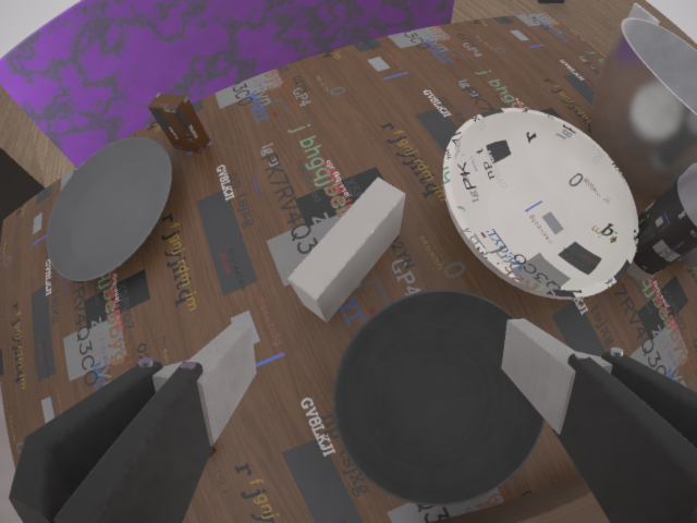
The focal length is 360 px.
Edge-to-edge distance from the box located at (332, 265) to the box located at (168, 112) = 0.177 m
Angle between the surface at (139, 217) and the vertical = 90°
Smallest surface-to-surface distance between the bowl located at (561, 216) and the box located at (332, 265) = 0.029 m
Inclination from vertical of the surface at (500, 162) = 59°
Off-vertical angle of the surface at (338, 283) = 0°
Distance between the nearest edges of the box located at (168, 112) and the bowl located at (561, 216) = 0.217 m
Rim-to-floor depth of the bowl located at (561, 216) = 0.040 m
